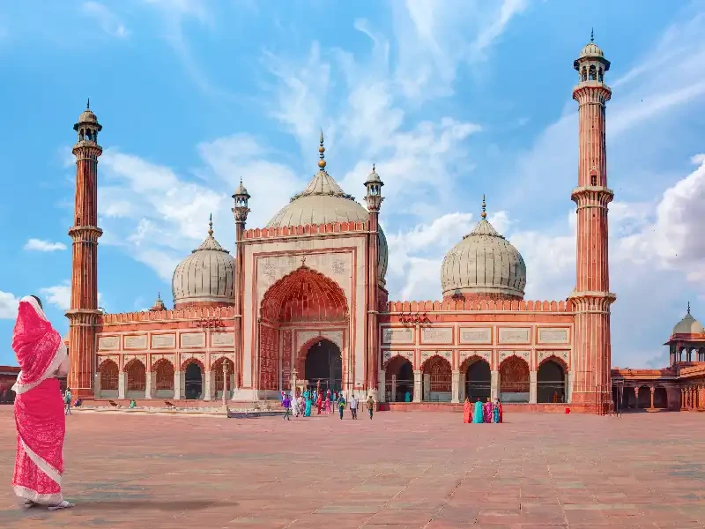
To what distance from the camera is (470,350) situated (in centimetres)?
3438

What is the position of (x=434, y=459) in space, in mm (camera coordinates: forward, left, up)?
(11211, -1102, -2610)

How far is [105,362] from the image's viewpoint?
42156 mm

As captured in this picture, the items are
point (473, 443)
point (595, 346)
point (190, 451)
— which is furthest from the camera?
point (595, 346)

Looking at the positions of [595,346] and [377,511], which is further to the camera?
[595,346]

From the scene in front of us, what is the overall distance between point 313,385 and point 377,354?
569 centimetres

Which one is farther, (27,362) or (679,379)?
(679,379)

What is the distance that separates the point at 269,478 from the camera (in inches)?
349

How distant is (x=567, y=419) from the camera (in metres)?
26.0

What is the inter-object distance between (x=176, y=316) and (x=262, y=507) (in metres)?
33.8

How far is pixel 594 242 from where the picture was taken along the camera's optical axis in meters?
33.3

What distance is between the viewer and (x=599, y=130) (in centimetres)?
3409

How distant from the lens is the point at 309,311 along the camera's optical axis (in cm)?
3859

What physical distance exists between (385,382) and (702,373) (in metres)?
13.4

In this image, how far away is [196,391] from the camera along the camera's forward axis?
43406 millimetres

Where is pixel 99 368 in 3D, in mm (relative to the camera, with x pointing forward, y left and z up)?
(41938, 12672, -5223)

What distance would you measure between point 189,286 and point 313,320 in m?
11.0

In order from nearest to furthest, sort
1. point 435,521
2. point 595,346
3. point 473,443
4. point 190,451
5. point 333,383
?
point 435,521 < point 190,451 < point 473,443 < point 595,346 < point 333,383

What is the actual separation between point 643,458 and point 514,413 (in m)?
19.5

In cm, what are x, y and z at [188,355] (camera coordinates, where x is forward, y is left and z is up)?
(3912, 767, -426)

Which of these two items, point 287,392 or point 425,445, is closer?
point 425,445

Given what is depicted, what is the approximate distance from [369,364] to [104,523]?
28.6 metres

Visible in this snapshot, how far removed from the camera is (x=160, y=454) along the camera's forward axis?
38.7ft
